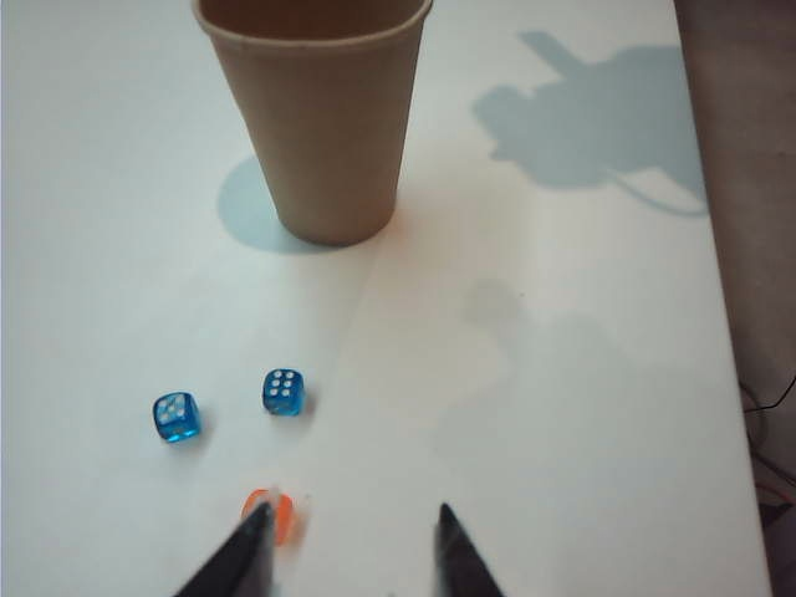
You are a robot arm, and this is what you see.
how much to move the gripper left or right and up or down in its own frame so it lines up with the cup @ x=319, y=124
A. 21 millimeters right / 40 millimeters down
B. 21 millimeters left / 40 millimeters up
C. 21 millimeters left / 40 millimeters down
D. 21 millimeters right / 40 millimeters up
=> B.
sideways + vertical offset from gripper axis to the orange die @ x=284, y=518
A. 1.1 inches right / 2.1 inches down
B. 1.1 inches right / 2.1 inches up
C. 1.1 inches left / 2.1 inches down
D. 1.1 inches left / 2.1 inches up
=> C.
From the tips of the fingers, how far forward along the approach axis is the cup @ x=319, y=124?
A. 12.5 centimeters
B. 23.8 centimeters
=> A.
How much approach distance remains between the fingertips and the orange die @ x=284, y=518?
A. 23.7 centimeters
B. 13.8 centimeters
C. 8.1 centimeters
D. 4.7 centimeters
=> D.
